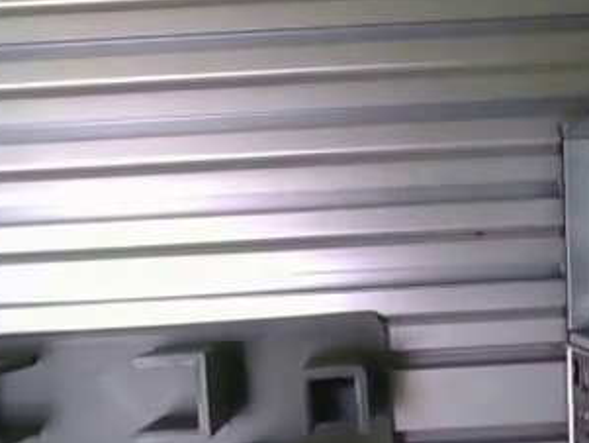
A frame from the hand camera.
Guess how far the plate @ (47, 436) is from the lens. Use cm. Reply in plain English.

The plate @ (47, 436) lies at roughly 37.8cm from the camera.

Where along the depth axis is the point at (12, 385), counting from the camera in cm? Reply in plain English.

Looking through the camera, the point at (12, 385) is about 38.2cm away.

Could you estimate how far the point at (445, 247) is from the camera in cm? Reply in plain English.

The distance from the camera to the point at (445, 247) is 36.8cm.

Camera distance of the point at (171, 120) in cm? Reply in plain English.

The camera is separated from the point at (171, 120) by 38.7cm.

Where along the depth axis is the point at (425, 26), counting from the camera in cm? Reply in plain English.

In this image, the depth of the point at (425, 26) is roughly 37.4cm.

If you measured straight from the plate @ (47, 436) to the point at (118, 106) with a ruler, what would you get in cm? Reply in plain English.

Straight-line distance, the plate @ (47, 436) to the point at (118, 106): 16.2cm.

